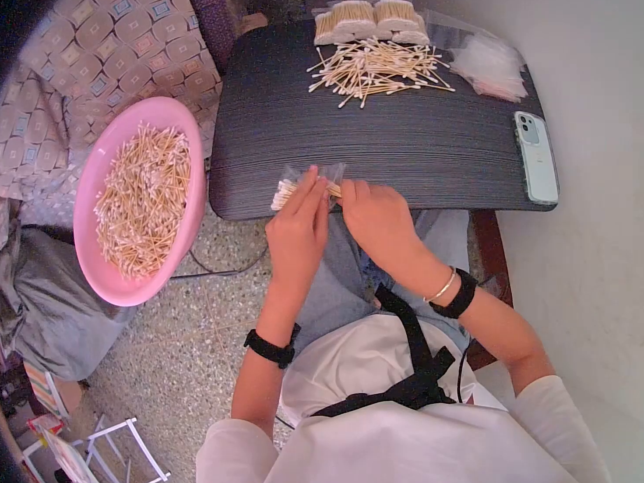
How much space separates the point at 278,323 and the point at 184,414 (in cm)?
97.3

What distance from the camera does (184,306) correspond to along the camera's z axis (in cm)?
87.4

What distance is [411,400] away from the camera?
0.979 ft

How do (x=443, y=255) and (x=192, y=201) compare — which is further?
(x=443, y=255)

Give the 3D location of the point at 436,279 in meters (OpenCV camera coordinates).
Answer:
(0.122, 0.041, 0.268)

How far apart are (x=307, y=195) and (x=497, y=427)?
32.8 centimetres

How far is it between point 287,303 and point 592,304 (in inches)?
22.16

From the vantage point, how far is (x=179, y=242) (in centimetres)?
33.2

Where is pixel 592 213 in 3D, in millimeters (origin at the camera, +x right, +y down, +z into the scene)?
(459, -63, 283)

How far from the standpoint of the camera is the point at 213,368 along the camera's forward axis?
0.847m

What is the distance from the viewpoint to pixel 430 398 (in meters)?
0.300

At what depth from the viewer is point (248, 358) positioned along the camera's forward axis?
0.318 m

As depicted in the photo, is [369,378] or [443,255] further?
[443,255]

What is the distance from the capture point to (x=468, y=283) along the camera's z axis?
0.268 m

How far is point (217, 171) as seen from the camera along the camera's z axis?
37.5 centimetres

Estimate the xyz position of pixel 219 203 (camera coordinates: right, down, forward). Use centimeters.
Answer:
(-15.1, -5.7, 37.2)

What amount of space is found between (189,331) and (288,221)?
80.8 cm

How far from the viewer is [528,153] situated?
1.068 ft

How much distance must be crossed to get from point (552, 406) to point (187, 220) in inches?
19.20

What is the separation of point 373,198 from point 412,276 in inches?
3.83
